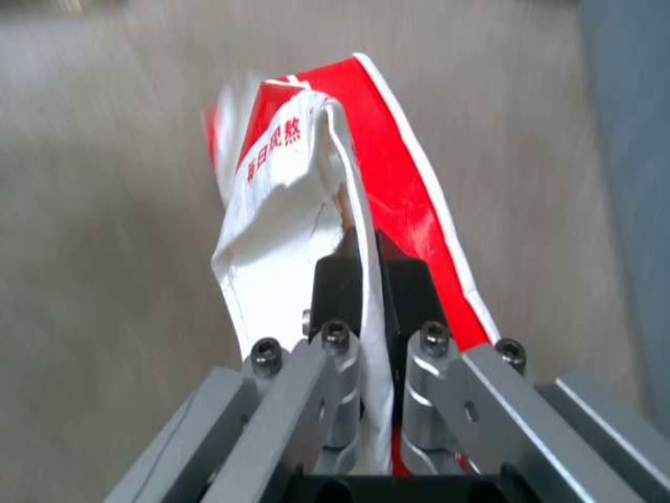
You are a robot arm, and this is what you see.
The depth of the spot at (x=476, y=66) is 45 cm.
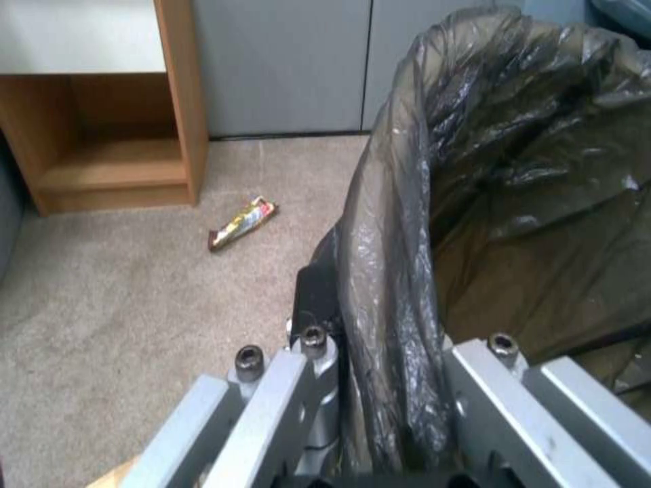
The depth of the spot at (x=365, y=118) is 120 cm.
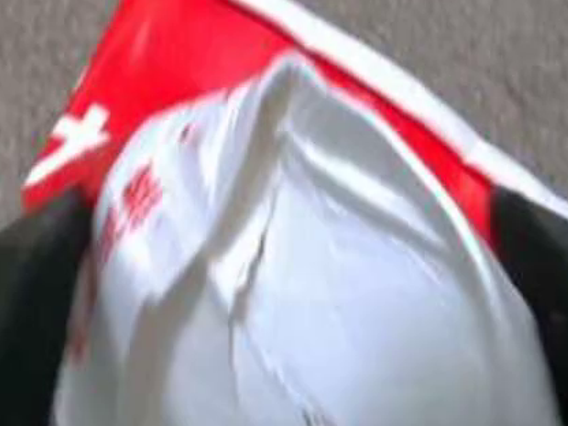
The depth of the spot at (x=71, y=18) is 17 cm.
